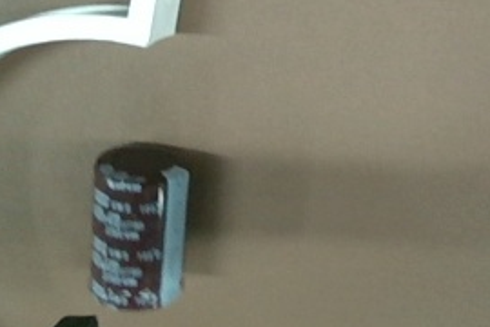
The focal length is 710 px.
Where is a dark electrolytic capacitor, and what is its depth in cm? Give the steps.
Position in the image: (140, 178)
Edges: (138, 308), (141, 145)
Apparent size = √((141 − 138)² + (308 − 145)²) = 163 px
Physical size ≈ 5.1 cm
Distance from the camera = focal length × physical size / apparent size = 710 × 5.1 / 163 = 22.2 cm
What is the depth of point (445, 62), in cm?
22.1
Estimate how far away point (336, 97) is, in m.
0.227
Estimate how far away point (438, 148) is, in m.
0.230
